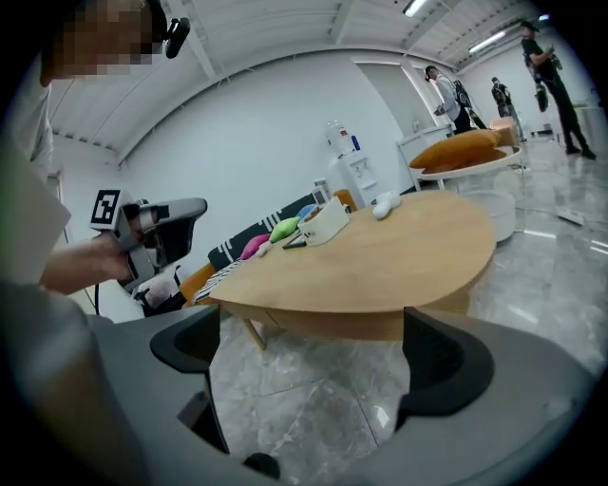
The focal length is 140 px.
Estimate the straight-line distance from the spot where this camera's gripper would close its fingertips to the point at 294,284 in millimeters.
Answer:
201

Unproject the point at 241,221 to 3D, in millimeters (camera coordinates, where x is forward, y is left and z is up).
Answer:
(1618, 774, 228)

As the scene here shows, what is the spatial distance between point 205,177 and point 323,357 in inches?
80.99

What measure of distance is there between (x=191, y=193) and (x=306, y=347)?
201.3cm

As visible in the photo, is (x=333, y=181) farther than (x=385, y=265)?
Yes

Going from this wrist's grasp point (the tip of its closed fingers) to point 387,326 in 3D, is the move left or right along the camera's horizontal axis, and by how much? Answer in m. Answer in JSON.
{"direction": "right", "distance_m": 0.107}

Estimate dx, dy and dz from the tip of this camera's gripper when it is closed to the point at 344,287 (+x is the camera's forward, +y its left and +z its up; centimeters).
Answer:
(10.7, -6.5, -1.9)

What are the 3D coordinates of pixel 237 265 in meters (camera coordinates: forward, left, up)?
(1.304, 0.666, -0.238)

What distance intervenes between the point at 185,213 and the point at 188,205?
1.4 cm

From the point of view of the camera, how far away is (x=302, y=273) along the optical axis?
1.068 ft

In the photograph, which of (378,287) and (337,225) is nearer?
(378,287)

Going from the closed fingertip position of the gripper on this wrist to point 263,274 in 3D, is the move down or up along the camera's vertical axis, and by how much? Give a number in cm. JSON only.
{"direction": "down", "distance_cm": 6.0}

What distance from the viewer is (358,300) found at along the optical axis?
0.17 m

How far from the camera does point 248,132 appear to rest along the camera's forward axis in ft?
4.70

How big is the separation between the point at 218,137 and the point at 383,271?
214.9 centimetres

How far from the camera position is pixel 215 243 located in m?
1.62

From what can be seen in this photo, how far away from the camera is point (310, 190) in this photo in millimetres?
1660

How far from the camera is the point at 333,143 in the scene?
56.84 inches

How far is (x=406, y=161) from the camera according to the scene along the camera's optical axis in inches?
67.83

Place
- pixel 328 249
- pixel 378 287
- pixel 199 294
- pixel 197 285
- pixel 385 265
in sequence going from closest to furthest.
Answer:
pixel 378 287
pixel 385 265
pixel 328 249
pixel 199 294
pixel 197 285

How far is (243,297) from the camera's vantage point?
1.214 feet

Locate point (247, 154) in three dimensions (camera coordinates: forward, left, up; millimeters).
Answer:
(1484, 703, 1026)

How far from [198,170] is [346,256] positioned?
2037 mm

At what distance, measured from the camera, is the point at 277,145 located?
59.59 inches

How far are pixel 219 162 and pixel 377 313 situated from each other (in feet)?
6.59

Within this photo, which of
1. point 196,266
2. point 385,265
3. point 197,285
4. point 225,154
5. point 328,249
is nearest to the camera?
point 385,265

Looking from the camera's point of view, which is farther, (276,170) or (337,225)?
(276,170)
